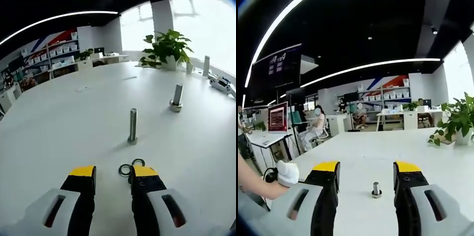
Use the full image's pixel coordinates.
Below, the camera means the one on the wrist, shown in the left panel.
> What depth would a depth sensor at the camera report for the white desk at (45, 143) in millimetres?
Approx. 166 mm
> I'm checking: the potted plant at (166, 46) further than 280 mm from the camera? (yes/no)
Yes
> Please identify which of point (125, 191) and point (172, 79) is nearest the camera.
Point (125, 191)
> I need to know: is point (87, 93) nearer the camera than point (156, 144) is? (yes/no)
No
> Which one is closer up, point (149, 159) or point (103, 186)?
Point (103, 186)
